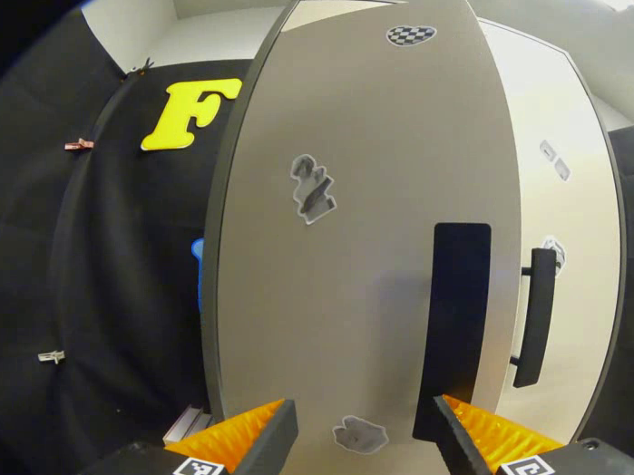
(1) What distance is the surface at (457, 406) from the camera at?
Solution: roughly 11.0 cm
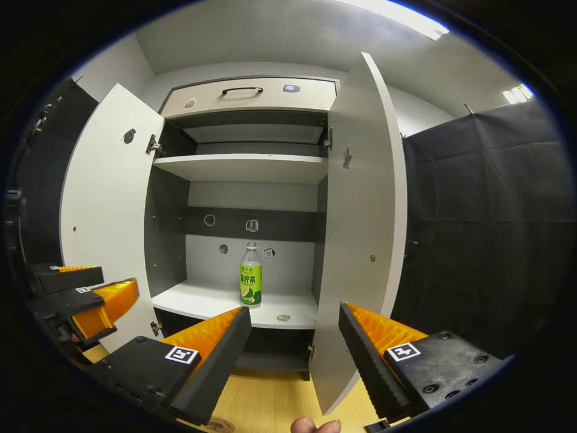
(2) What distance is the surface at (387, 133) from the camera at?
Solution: roughly 16.5 cm
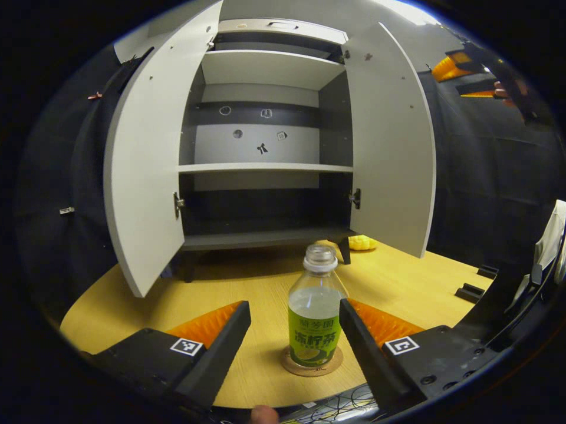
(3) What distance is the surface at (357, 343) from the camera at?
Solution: roughly 8.2 cm
